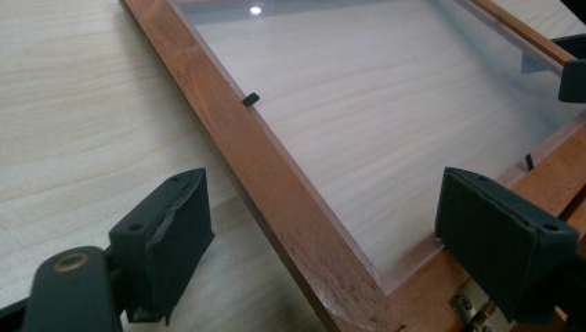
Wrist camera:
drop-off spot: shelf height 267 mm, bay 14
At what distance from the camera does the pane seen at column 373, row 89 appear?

approximately 188 mm

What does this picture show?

It shows a brown wooden frame with a clear pane lying on a pale wood-grain surface, with dark gripper parts around it.

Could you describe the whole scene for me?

A brown wooden frame holding a clear, shiny pane lies at an angle on a light wood-grain surface. Small black tabs stick out along the frame's inner edge, and there is some metal hardware near the bottom right. Dark gripper parts reach in from the left and right sides.

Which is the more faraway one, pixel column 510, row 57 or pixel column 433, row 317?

pixel column 510, row 57

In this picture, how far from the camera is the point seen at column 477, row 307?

approximately 77 mm

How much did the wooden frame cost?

The photo doesn't show anything that would tell me its price.

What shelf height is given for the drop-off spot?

267 mm

